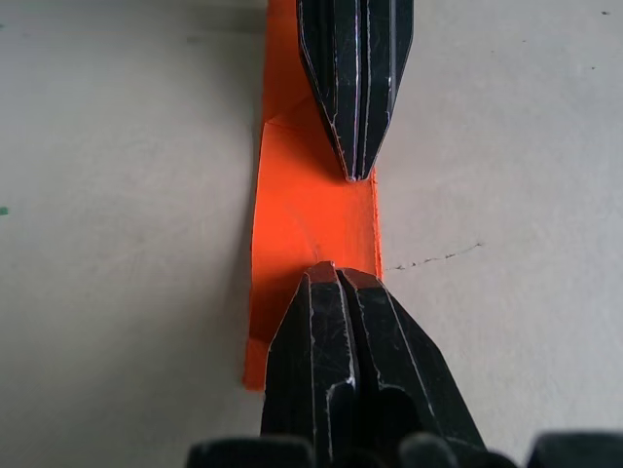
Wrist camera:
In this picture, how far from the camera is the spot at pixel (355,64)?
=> 105 mm
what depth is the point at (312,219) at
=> 114 mm
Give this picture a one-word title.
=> Gripper
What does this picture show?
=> Two scuffed black gripper fingers point toward each other over a long, creased orange object on a pale grey surface.
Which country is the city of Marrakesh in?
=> Morocco
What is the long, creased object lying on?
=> a pale grey surface
